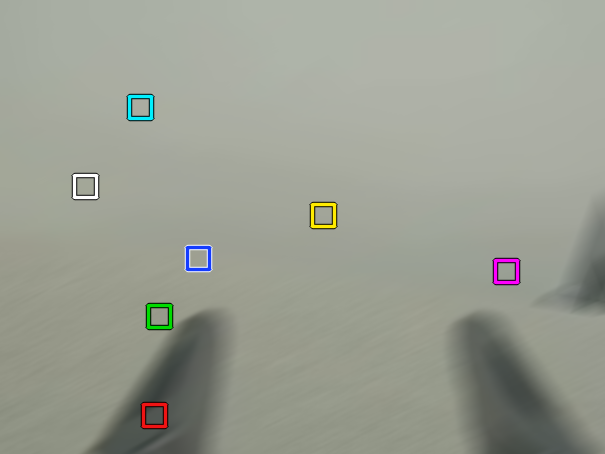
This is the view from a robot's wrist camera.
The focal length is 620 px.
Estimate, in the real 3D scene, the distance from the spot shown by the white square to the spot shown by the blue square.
39.5 centimeters

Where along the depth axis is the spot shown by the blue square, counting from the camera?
47.5 centimeters

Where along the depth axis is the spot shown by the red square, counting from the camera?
8.0 centimeters

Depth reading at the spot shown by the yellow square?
77.2 centimeters

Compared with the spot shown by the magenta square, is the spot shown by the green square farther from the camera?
nope

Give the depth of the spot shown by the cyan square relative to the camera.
75.5 centimeters

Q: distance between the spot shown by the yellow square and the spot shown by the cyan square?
24.9 centimeters

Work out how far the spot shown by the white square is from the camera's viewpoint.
81.0 centimeters

